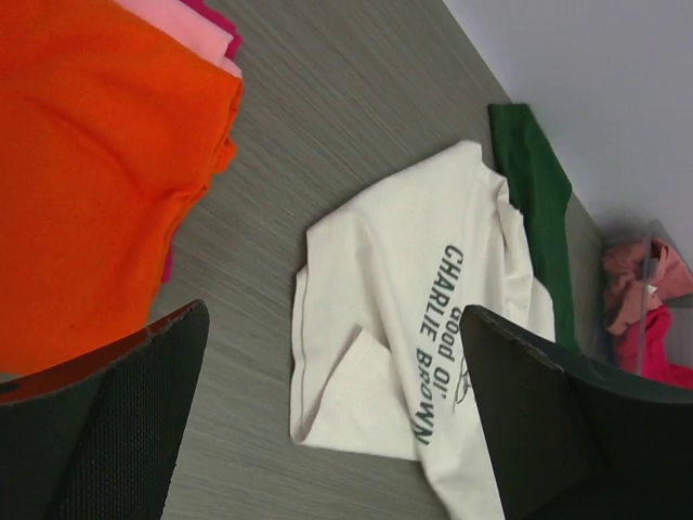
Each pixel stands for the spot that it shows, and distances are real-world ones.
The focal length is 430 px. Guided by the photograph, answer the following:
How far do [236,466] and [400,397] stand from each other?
17.1cm

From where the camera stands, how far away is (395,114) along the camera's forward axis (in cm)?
44.0

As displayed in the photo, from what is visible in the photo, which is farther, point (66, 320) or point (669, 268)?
point (669, 268)

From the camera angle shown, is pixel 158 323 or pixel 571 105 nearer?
pixel 158 323

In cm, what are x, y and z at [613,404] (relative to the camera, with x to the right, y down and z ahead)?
(4.3, 2.3, 6.9)

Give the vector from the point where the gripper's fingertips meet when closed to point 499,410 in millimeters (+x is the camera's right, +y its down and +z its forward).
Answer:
(45, 22, -34)

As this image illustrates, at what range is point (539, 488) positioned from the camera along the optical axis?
0.09 m

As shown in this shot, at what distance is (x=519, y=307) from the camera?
543 millimetres

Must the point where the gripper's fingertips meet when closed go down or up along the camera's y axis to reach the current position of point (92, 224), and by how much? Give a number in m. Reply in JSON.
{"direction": "up", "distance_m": 0.037}

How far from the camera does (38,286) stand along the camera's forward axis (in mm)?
197

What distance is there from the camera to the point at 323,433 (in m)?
0.35

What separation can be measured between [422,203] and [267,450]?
0.28m

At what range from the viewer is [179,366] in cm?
12.1

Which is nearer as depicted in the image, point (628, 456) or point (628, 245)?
point (628, 456)

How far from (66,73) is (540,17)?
1.660ft

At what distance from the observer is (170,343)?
0.12 m

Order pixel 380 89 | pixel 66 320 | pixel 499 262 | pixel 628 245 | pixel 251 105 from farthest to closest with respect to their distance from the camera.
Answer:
pixel 628 245
pixel 499 262
pixel 380 89
pixel 251 105
pixel 66 320

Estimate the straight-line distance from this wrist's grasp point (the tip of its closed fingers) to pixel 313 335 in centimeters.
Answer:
21.1

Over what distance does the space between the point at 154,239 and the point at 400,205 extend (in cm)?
25.7

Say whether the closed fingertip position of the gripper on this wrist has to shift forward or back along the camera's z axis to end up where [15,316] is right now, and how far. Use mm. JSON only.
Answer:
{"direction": "forward", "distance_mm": 43}

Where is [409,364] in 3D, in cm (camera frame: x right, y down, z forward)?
(6.1, 10.0, 41.7)

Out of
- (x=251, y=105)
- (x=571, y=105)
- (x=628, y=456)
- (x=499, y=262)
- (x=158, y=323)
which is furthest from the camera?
(x=571, y=105)

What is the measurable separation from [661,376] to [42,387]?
0.92 meters

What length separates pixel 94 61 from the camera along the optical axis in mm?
211

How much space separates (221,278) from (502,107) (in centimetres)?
45.2

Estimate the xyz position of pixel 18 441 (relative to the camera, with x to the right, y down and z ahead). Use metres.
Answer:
(-0.047, 0.026, 0.060)

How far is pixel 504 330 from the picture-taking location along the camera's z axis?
0.12 metres
